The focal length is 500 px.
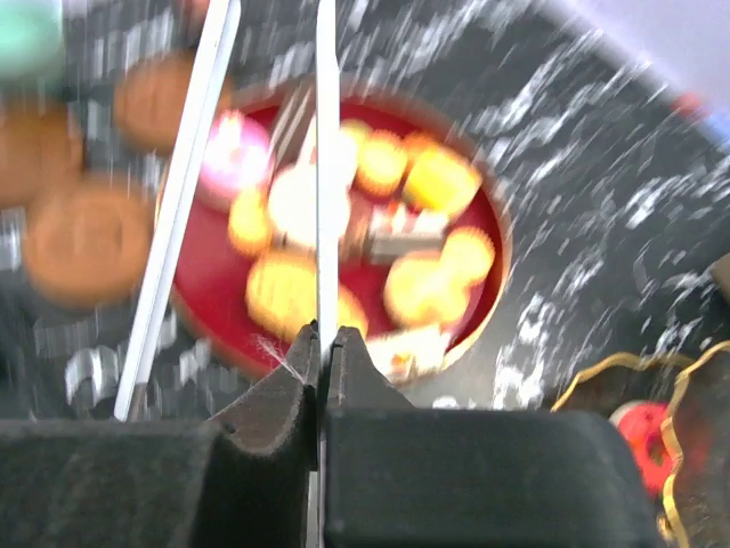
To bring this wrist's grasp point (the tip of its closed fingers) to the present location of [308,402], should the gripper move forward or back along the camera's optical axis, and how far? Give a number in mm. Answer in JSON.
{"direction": "back", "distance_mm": 59}

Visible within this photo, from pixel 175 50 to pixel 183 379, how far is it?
344 mm

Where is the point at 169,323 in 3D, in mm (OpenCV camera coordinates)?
(-153, 39, 384)

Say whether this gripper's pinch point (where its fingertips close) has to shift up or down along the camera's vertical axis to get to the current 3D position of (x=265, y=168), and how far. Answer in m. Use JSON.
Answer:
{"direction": "up", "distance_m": 0.110}

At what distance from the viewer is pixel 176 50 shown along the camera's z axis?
1.658ft

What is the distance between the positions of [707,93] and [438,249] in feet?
1.468

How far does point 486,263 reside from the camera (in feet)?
1.438

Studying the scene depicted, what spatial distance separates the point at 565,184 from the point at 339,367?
1.556ft

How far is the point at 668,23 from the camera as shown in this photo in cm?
59.9

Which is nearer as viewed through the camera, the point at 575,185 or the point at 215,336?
the point at 215,336

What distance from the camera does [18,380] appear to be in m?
0.347

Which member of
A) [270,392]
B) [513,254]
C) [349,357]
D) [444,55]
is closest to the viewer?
[270,392]

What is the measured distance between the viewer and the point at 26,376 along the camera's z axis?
34.9 cm

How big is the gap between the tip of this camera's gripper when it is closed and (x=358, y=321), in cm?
24.6

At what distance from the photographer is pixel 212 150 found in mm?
420

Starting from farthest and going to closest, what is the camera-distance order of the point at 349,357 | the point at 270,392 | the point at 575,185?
the point at 575,185, the point at 349,357, the point at 270,392

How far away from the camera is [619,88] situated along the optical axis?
1.954ft

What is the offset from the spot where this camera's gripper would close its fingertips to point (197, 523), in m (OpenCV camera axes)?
(-0.001, -0.002, -0.115)

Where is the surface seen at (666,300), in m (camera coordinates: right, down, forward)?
(0.287, 0.026, 0.472)

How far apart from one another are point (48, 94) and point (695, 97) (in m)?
0.722

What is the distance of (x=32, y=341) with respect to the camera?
0.360 m

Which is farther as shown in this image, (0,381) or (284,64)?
(284,64)

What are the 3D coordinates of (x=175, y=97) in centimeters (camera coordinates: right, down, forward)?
(-18.2, -16.9, 47.0)

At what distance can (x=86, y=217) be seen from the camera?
0.402 m

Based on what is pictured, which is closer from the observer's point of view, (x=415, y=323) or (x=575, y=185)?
(x=415, y=323)

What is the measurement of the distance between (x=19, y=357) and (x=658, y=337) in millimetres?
530

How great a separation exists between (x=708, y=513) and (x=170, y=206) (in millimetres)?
313
